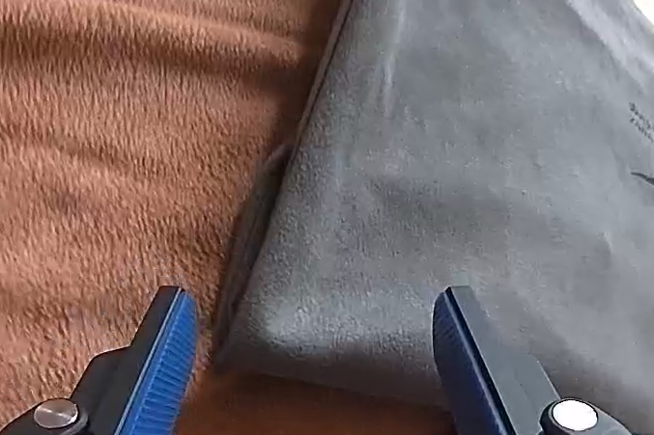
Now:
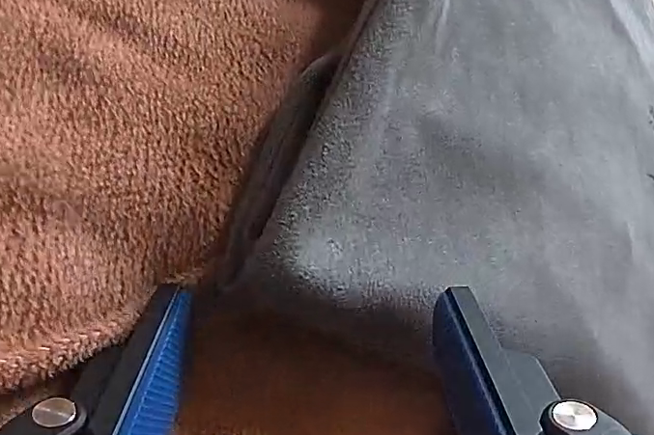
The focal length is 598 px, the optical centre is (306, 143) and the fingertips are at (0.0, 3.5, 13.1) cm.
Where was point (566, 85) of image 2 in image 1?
[529, 110]
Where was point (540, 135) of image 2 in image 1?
[501, 168]
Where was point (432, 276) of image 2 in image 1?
[395, 321]
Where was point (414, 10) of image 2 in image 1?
[353, 93]
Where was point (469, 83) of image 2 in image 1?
[423, 136]
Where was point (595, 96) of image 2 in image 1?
[563, 113]
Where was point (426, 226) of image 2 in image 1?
[388, 278]
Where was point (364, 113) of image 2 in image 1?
[313, 197]
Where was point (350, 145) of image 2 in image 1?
[304, 227]
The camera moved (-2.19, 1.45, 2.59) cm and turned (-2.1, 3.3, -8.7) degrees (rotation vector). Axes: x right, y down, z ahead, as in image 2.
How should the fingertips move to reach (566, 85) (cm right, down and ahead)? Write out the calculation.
In image 1: (529, 110)
Lens distortion: too large to triangulate
Estimated depth ≈ 22.6 cm
Right of the camera ≈ 10.6 cm
Down from the camera ≈ -2.4 cm
From the fingertips = (right, down, depth) - fingertips = (10.6, -2.4, 22.6) - (0.0, 3.5, 13.1) = (10.6, -5.9, 9.5) cm
If I closed now, would that point be between the fingertips? no
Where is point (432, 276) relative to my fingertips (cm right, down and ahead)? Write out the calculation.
In image 1: (395, 321)
Lens distortion: small
Corrected for the turn = (395, 321) rotated by (2.1, -3.3, 8.7) degrees = (334, 305)
Parallax in x = 334 - 432 = -98 px
Pixels from centre = 334 - 306 = 28 px
Depth = (focal length · move right - pixels from centre · move ahead) / parallax = (598 · (-2.19) - 28 · 2.59) / (-98) = (-1309.62 - 72.52) / (-98) = -1382.14 / (-98) = 14.1 cm
Right of the camera = (x - centre x) · depth / focal length = (432 - 306) · 14.1 / 598 = 3.0 cm
Down from the camera = (y - centre y) · depth / focal length = (276 - 143) · 14.1 / 598 = 3.1 cm
From the fingertips = (right, down, depth) - fingertips = (3.0, 3.1, 14.1) - (0.0, 3.5, 13.1) = (3.0, -0.4, 1.0) cm
If I closed now, would that point be between the fingertips? maybe
